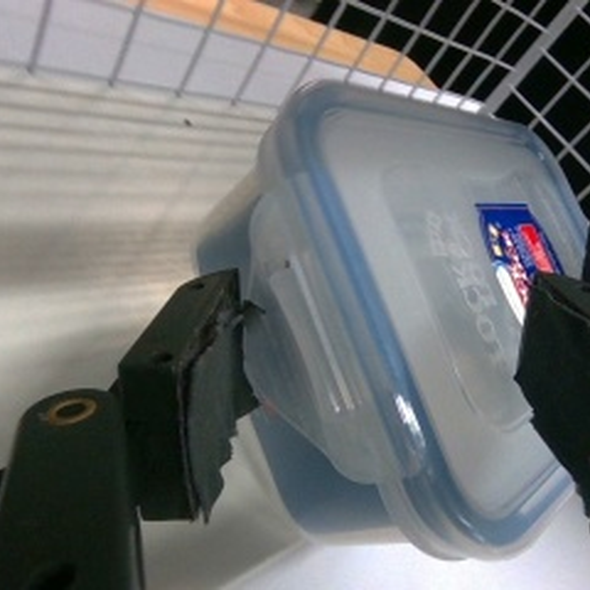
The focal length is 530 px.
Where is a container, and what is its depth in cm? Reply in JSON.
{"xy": [394, 224], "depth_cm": 10.1}
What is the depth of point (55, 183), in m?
0.14
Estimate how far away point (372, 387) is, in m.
0.09
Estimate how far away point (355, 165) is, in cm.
10.0
